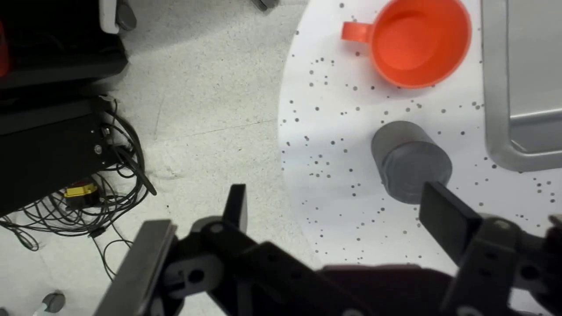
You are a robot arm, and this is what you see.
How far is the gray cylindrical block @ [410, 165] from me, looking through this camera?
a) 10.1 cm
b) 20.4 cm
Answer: b
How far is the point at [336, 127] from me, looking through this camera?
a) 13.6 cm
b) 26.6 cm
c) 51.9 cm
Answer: b
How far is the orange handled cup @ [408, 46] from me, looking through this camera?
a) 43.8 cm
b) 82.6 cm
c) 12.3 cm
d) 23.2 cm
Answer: d
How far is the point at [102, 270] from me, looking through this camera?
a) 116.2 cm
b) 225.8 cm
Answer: a
